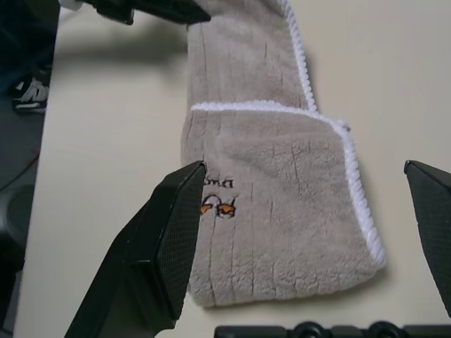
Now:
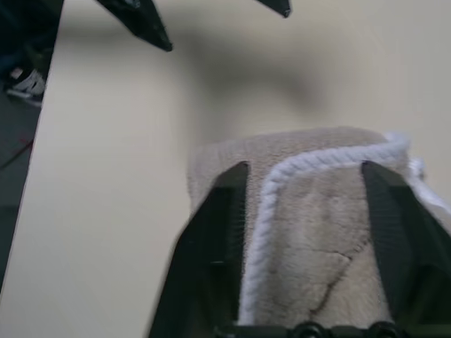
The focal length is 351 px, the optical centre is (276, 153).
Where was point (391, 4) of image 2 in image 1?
out of view
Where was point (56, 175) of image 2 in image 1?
[62, 150]
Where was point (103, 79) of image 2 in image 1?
[94, 77]
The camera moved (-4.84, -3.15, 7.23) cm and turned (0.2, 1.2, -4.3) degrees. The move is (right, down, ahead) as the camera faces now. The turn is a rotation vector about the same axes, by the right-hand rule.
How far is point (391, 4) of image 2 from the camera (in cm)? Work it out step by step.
Match in image 1: out of view, so can't triangulate
Depth by eye ~ 34.1 cm
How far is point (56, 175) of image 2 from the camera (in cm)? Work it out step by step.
Match in image 1: (62, 150)
Lens distortion: small
With the camera's turn undone = (62, 150) rotated by (-0.2, -1.2, 4.3) degrees = (53, 135)
Shift in y = 135 - 175 = -40 px
Pixels from centre = 135 - 153 = -18 px
Depth = (focal length * move down - pixels from centre * move ahead) / shift = (351 * (-3.15) - (-18) * 7.23) / (-40) = (-1105.65 - (-130.14)) / (-40) = -975.51 / (-40) = 24.4 cm
